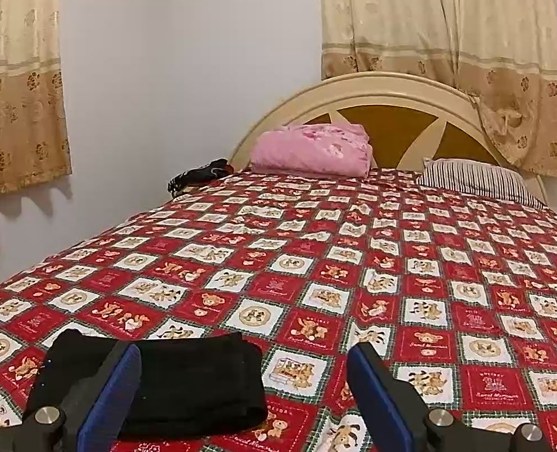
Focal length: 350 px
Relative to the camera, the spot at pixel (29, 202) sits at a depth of 4.4 feet.
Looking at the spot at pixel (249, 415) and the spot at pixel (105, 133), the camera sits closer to the spot at pixel (249, 415).
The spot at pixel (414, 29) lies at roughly 5.3 feet from the camera.
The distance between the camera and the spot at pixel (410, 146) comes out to 5.9 feet.
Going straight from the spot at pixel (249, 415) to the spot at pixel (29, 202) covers 5.2 feet.
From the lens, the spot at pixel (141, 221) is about 3.4 feet away.
